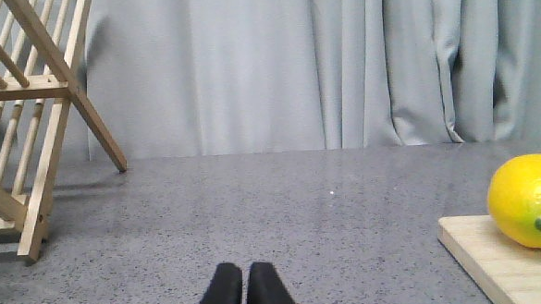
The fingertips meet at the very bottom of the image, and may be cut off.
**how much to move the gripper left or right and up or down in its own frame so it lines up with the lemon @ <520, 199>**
right: 18.9 centimeters; down: 5.9 centimeters

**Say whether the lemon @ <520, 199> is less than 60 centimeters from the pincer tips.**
yes

